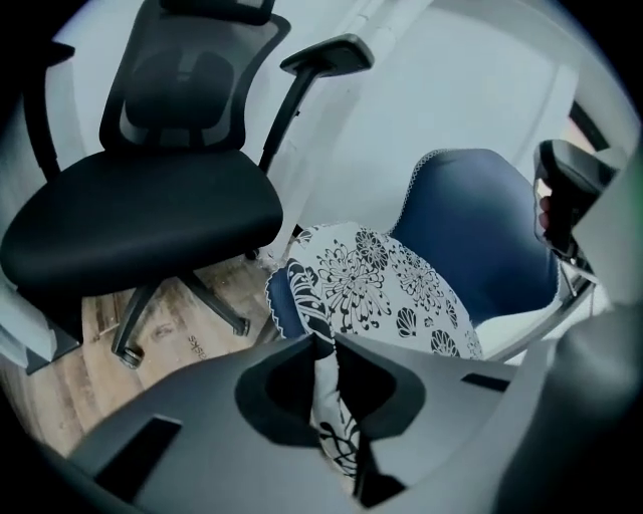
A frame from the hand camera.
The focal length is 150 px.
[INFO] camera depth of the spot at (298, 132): 466 millimeters
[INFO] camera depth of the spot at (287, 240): 731 millimeters
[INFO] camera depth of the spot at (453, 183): 262 millimeters
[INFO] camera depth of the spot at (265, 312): 596 millimeters
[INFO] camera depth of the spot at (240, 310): 564 millimeters
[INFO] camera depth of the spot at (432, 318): 207 millimeters
